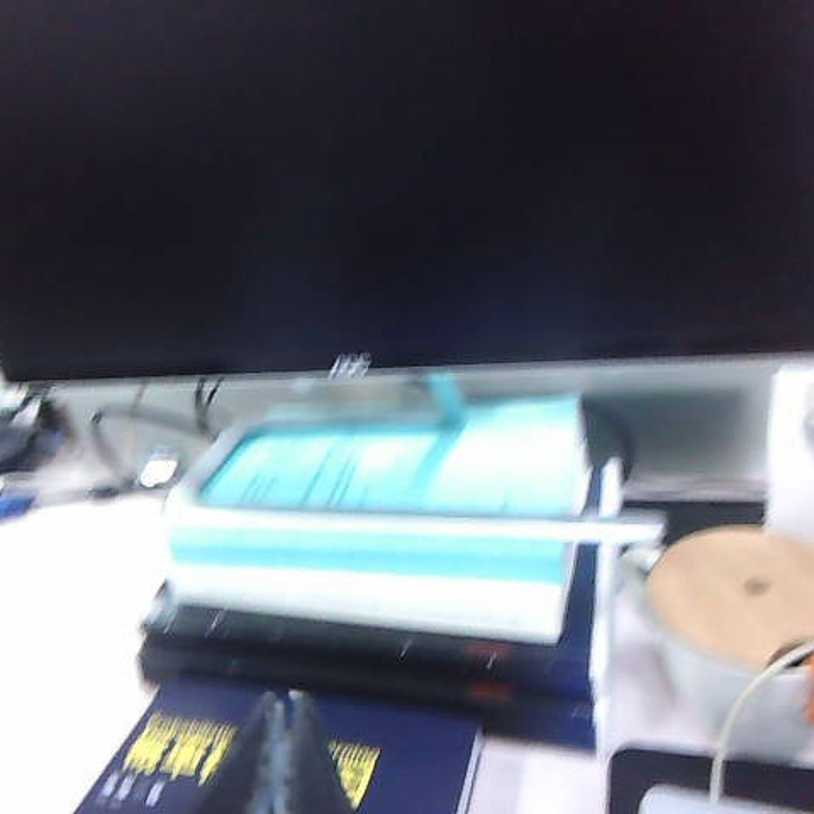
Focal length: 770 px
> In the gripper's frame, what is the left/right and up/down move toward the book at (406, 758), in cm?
It's 2.7 cm to the right and 29.3 cm down.
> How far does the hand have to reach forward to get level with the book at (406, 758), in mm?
190 mm ahead.
